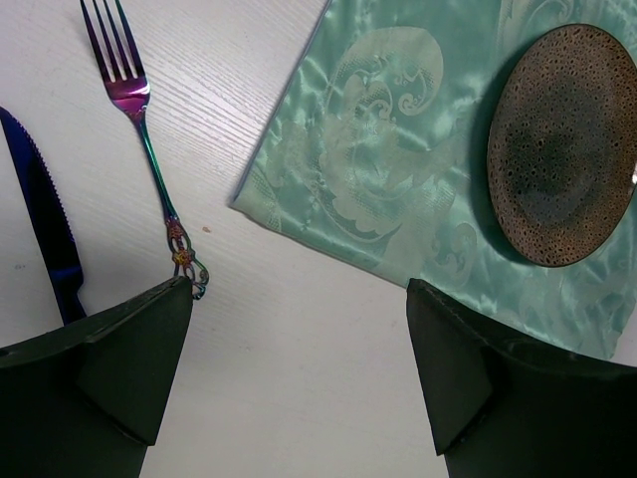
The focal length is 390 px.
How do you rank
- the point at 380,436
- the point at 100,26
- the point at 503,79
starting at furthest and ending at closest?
the point at 380,436
the point at 503,79
the point at 100,26

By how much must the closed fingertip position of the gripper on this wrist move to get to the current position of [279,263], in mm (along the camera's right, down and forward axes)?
(-21, 0, 170)

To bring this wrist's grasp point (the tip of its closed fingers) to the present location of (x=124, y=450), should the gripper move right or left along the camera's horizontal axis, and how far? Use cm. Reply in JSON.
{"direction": "left", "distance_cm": 4.2}

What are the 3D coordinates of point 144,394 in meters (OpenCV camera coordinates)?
(-0.047, 0.043, 0.111)

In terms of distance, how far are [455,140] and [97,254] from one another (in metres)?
0.313

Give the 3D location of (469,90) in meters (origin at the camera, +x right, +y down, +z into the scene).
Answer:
(0.145, -0.139, 0.354)

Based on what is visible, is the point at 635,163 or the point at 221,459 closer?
the point at 221,459

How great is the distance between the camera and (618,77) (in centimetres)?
41.5

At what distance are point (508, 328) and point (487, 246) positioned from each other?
0.339 m

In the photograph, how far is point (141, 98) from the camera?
0.257 metres

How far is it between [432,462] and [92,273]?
1.314ft

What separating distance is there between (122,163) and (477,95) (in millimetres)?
309

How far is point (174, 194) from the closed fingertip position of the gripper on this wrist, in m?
0.167

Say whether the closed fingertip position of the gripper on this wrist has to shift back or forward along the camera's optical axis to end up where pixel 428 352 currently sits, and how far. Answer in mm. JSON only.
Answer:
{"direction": "back", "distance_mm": 29}

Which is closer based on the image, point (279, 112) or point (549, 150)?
point (279, 112)

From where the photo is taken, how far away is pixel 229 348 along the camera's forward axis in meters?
0.316

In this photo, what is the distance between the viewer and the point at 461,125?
360mm

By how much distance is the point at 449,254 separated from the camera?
0.382 meters

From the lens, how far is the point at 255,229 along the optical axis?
307 millimetres

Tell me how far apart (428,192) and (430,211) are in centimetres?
1.8

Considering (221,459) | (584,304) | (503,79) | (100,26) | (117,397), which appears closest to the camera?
(117,397)

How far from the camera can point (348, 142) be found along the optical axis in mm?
321

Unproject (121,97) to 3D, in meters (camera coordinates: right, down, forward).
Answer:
(-0.123, -0.095, 0.253)

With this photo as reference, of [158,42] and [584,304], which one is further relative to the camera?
[584,304]

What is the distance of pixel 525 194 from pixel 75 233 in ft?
1.341

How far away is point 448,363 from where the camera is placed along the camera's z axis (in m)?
0.103

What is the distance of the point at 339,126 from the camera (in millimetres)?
315
